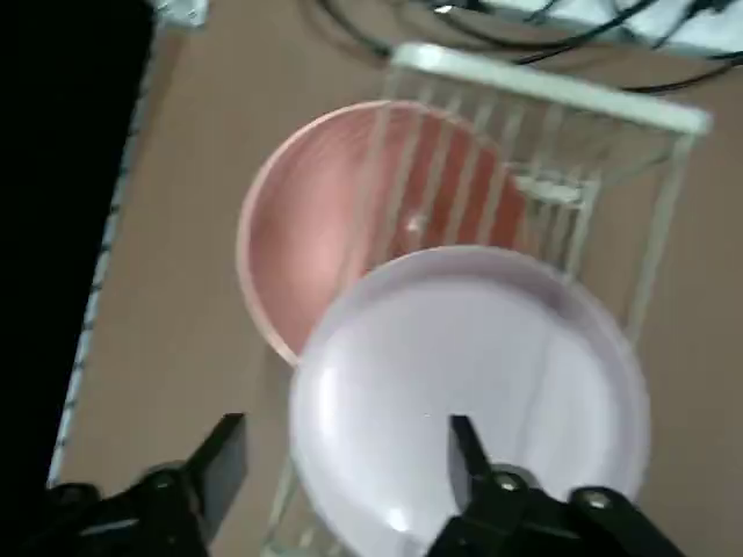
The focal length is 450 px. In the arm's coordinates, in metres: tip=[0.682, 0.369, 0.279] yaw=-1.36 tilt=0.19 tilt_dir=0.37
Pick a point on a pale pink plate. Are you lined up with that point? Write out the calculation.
Pale pink plate: pixel (464, 396)
Where the gripper would land: (368, 382)
Error right in the image ≈ 0.056 m
Error up in the image ≈ -0.008 m
Image right, in the arm's axes = (cos(yaw), sin(yaw)) = (cos(-1.36), sin(-1.36)) = (0.209, -0.978)
Image up, in the arm's axes = (-sin(yaw), cos(yaw)) = (0.978, 0.209)
Move = error right × image right + error up × image up = 0.056 × (0.209, -0.978) + (-0.008) × (0.978, 0.209) = (0.004, -0.056) m
Target = tip + move = (0.682, 0.369) + (0.004, -0.056) = (0.686, 0.313) m
Distance to move = √(0.004² + (-0.056)²) = 0.056 m
Lined up (within 0.02 m)? 0.056 ≥ 0.02, so no
